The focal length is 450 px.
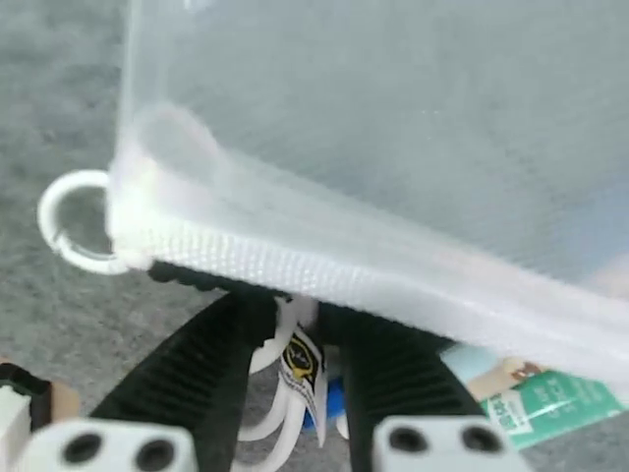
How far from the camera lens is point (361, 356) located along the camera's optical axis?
10.2 centimetres

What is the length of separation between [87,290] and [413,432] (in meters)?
0.11

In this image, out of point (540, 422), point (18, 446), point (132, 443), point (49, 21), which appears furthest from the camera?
point (18, 446)

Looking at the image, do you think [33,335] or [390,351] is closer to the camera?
[390,351]

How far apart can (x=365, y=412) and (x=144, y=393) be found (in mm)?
42

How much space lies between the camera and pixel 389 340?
106 millimetres

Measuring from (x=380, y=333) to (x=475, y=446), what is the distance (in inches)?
1.41

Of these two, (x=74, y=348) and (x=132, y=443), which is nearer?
(x=132, y=443)

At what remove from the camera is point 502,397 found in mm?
134

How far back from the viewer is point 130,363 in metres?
0.16

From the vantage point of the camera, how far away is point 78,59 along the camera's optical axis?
97 millimetres

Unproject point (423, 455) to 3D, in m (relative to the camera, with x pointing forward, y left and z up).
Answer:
(0.071, -0.018, -0.036)

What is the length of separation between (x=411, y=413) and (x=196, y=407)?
4.1 cm

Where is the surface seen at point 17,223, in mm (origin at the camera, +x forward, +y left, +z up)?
(123, 80, 2)

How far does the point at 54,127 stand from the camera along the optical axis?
106 millimetres

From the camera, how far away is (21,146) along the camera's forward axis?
0.11 meters

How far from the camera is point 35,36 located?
0.309ft
